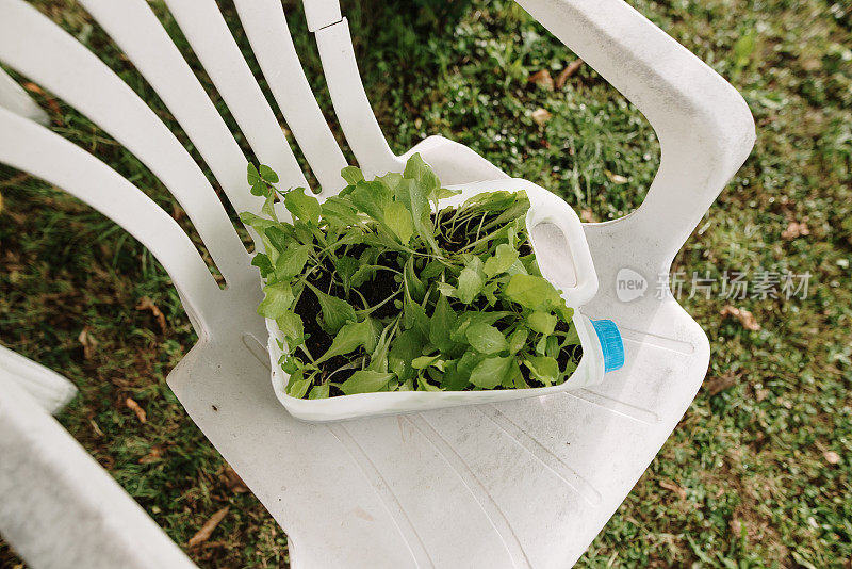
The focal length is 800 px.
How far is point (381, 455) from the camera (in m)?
0.611
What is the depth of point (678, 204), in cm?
63.7
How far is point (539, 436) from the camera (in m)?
0.622
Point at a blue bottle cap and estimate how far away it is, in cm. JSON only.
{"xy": [609, 344], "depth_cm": 59.5}
